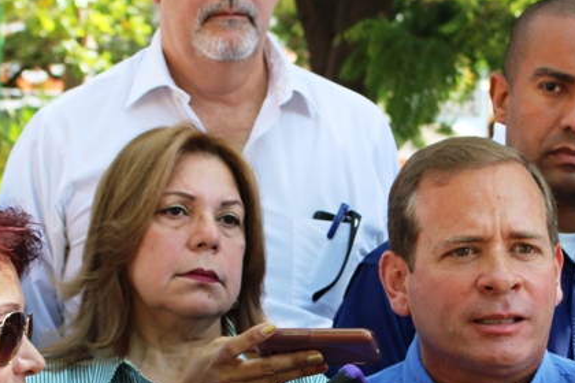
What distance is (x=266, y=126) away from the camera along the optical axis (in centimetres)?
525

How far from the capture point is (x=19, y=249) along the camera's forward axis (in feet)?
10.4

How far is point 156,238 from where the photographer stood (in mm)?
4209

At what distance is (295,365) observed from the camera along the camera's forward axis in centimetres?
331

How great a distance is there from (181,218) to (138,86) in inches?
45.7

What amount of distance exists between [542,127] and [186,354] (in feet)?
4.54

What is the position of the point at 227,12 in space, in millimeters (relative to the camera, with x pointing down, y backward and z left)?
(-689, -5238, 227)

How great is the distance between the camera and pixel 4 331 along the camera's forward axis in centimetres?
289

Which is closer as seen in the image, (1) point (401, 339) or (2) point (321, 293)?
(1) point (401, 339)

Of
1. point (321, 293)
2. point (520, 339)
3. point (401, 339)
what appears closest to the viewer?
point (520, 339)

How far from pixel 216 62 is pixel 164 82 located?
0.23 metres

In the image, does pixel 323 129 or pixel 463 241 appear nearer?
pixel 463 241

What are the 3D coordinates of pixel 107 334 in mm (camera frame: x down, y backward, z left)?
(448, -4165, 561)

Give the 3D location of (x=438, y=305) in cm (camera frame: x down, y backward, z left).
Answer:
(29, -338, -39)

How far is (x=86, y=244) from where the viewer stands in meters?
4.36

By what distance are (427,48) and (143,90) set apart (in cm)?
304

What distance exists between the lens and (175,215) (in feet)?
14.0

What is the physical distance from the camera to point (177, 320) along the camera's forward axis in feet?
13.8

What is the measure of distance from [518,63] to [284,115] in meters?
1.14

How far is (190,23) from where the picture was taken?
526 centimetres

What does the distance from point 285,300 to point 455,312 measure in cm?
163

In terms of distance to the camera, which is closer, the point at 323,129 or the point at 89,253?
the point at 89,253

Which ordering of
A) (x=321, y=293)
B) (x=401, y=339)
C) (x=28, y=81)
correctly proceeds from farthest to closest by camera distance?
(x=28, y=81), (x=321, y=293), (x=401, y=339)
